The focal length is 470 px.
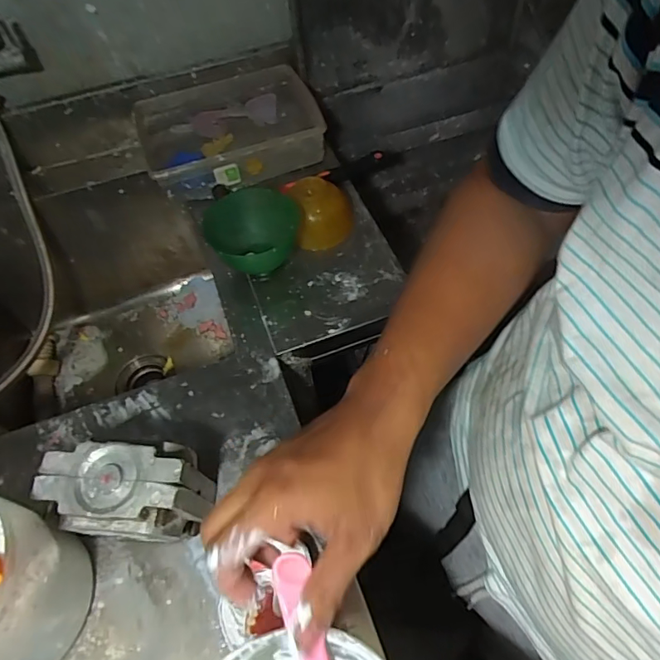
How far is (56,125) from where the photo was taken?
727 mm

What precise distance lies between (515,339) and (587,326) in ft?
0.425

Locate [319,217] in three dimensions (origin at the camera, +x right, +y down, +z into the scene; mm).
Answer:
(-14, -156, 657)

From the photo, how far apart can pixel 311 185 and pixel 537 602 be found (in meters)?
0.524

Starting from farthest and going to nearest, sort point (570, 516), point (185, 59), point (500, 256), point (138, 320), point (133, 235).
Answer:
point (138, 320)
point (133, 235)
point (185, 59)
point (500, 256)
point (570, 516)

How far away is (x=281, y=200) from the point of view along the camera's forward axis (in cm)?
62.9

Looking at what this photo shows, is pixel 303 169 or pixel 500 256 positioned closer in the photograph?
pixel 500 256

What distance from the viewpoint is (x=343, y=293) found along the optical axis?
0.623 m

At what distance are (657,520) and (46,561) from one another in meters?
0.431

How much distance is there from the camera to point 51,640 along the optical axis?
0.418 meters

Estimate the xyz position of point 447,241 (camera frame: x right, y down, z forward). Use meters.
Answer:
(0.092, -0.069, 0.372)

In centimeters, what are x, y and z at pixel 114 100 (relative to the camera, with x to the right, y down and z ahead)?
(-33.7, -35.9, 74.3)

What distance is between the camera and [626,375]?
0.822 ft

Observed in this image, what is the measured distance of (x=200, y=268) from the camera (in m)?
1.000

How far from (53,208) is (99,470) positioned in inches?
20.65

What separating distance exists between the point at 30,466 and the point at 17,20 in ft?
1.953

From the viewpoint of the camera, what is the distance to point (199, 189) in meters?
0.711

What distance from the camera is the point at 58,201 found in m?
0.745

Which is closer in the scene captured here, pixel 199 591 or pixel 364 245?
pixel 199 591

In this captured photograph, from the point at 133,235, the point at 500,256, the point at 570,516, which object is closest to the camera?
the point at 570,516

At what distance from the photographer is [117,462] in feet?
1.347

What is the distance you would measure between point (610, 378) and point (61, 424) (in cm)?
54.5

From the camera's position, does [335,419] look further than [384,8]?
No
